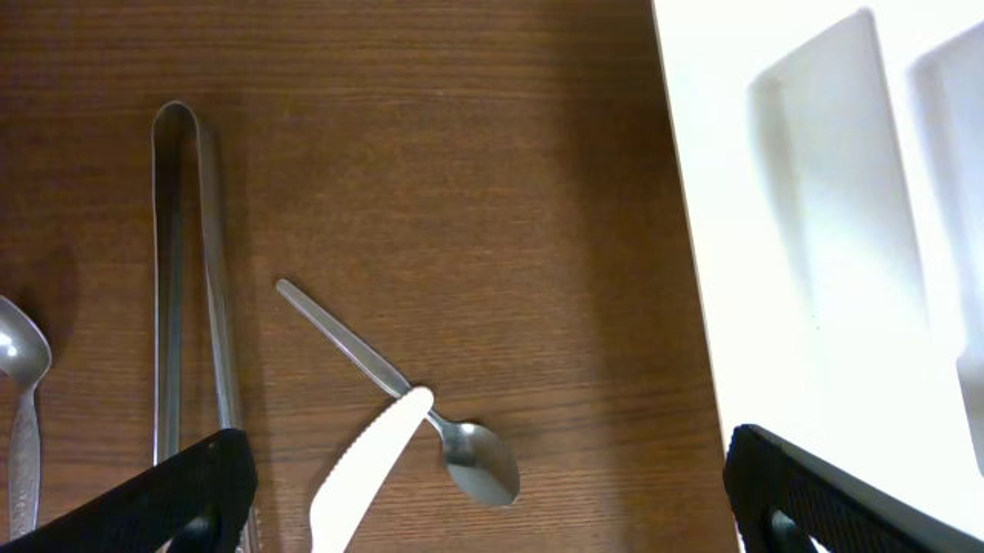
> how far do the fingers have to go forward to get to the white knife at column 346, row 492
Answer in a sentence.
The forward offset of the white knife at column 346, row 492 from the gripper's fingertips along the gripper's pointing direction is 8.3 cm.
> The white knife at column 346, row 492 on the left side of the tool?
yep
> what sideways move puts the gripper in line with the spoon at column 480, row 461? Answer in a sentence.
The off-center distance of the spoon at column 480, row 461 from the gripper centerline is 0.5 cm to the left.
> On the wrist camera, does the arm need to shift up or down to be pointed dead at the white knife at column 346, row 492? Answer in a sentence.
From the wrist cam's viewpoint, getting the tool on the white knife at column 346, row 492 means going down.
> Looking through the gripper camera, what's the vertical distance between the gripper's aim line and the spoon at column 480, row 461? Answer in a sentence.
On the wrist cam picture, the spoon at column 480, row 461 is away from where the fingers aim, vertically, by 9.2 cm down.
